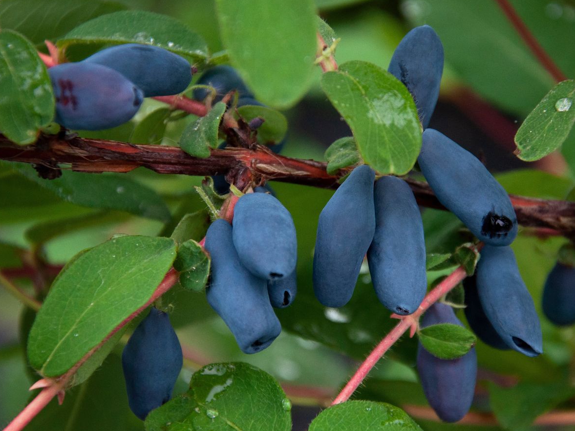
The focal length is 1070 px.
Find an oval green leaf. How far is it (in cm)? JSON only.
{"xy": [95, 298], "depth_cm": 16.1}
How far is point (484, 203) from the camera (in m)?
0.168
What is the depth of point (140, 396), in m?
0.172
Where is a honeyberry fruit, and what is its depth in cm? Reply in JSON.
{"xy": [343, 238], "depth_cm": 16.2}
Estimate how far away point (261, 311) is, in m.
0.158
